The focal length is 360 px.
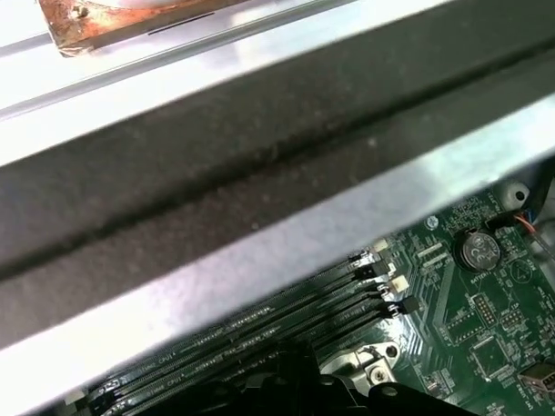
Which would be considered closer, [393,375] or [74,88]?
[393,375]

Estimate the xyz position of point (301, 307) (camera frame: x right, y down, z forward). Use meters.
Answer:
(0.012, 0.048, 0.173)

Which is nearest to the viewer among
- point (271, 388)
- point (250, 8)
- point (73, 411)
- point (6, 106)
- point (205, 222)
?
point (205, 222)

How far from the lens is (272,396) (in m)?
0.091

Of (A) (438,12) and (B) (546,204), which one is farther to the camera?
(B) (546,204)

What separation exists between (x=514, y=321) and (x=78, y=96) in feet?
0.891

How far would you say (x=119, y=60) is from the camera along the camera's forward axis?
21.8 cm

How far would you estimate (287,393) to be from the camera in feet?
0.305

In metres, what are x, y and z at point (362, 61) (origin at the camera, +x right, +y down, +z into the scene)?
(0.008, -0.013, 0.033)

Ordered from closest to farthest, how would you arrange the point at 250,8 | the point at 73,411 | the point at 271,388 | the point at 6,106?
the point at 271,388 < the point at 73,411 < the point at 6,106 < the point at 250,8

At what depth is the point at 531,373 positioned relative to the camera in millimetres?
173

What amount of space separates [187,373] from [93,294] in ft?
0.498

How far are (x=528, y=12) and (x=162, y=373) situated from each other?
17.3cm

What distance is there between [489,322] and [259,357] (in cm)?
11.8

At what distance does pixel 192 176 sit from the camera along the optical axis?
0.029 meters

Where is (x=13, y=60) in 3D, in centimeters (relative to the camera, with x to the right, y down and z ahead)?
(-15.6, -8.7, 21.1)

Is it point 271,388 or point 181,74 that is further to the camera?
point 181,74

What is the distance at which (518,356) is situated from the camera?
0.588 feet

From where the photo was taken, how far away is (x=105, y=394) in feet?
0.499

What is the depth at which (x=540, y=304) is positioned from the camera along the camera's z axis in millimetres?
187

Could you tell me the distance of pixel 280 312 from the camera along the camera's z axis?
0.171 m
